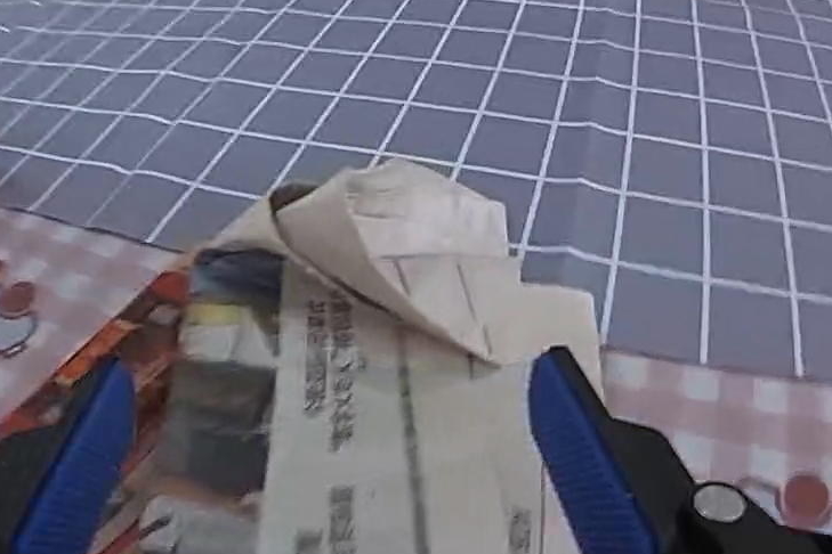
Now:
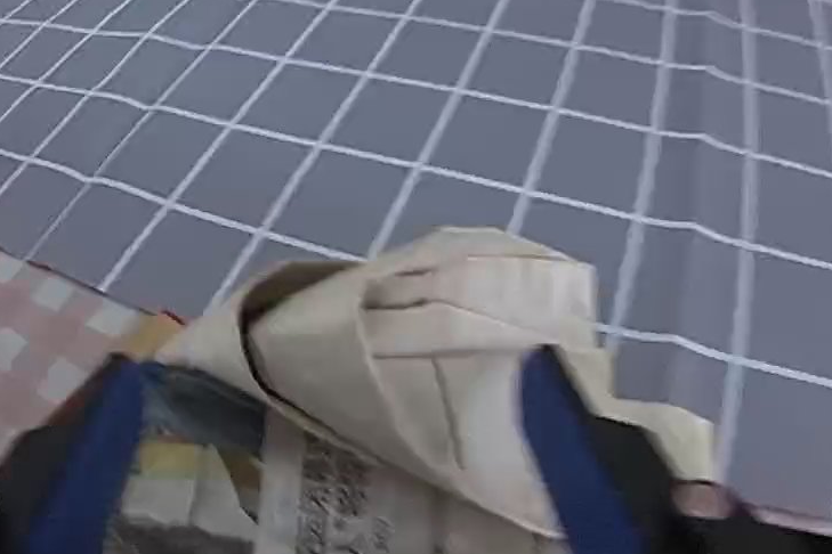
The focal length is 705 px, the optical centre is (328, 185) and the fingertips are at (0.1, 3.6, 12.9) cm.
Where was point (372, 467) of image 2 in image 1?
[356, 316]
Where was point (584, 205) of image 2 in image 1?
[501, 172]
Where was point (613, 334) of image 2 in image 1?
[522, 249]
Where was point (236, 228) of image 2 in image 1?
[247, 197]
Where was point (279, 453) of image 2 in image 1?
[290, 311]
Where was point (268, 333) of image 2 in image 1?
[289, 215]
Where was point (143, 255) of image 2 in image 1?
[178, 218]
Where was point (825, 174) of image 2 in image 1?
[692, 145]
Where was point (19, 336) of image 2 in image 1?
[84, 276]
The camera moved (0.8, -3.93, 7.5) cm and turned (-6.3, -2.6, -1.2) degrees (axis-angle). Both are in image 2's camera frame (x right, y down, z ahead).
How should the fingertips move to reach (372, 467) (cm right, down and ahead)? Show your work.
Same point in image 1: (356, 316)
Lens distortion: noticeable, but triangulation still works here
Without the rotation = (356, 316) rotated by (6.3, 2.6, 1.2) degrees = (386, 238)
Disparity in y = 238 - 467 = -229 px
Pixels from centre = 238 - 185 = 53 px
Depth = (focal length * move down - pixels from centre * move ahead) / disparity = (705 * (-3.93) - 53 * 7.5) / (-229) = (-2770.65 - 397.5) / (-229) = -3168.15 / (-229) = 13.8 cm
Right of the camera ≈ 0.9 cm
Down from the camera ≈ 5.9 cm
Offset = (right, down, depth) - fingertips = (0.9, 5.9, 13.8) - (0.1, 3.6, 12.9) = (0.8, 2.3, 0.9) cm
If I closed now, would that point be between the fingertips? no
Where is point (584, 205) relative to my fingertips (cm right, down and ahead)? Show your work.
Same point in image 1: (501, 172)
Lens distortion: small
Without the rotation = (501, 172) rotated by (6.3, 2.6, 1.2) degrees = (538, 97)
Disparity in y = 97 - 205 = -108 px
Pixels from centre = 97 - 185 = -88 px
Depth = (focal length * move down - pixels from centre * move ahead) / disparity = (705 * (-3.93) - (-88) * 7.5) / (-108) = (-2770.65 - (-660)) / (-108) = -2110.65 / (-108) = 19.5 cm
Right of the camera ≈ 7.4 cm
Down from the camera ≈ 0.6 cm
Offset = (right, down, depth) - fingertips = (7.4, 0.6, 19.5) - (0.1, 3.6, 12.9) = (7.3, -3.0, 6.6) cm
If I closed now, would that point be between the fingertips? no
